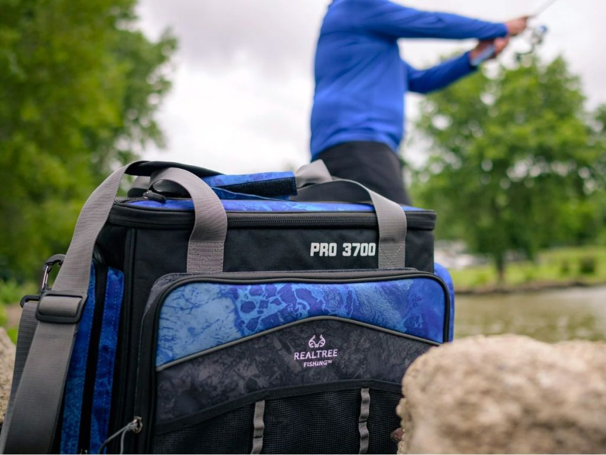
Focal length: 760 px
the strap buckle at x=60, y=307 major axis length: 0.060 m
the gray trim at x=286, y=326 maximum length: 0.335 m
